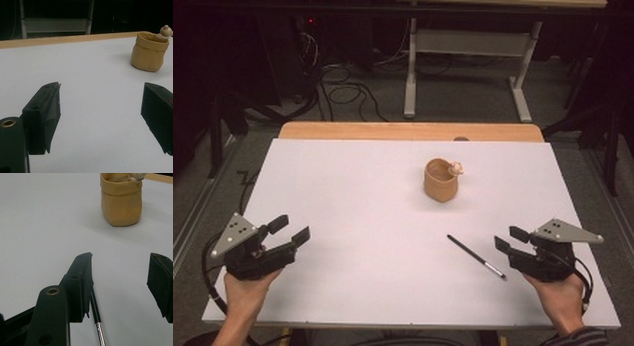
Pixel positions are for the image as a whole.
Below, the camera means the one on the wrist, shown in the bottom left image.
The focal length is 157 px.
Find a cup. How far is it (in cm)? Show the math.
Location: (120, 200)
Edge pixels: (101, 200), (141, 200)
Apparent size = 141 - 101 = 40 px
Real size: about 6.9 cm
Distance from the camera = focal length * real size / apparent size = 157 * 6.9 / 40 = 27.1 cm
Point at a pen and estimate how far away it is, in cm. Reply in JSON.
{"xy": [96, 313], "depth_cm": 17.9}
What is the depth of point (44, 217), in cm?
32.2
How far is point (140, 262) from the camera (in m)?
0.230
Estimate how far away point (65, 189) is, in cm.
40.0
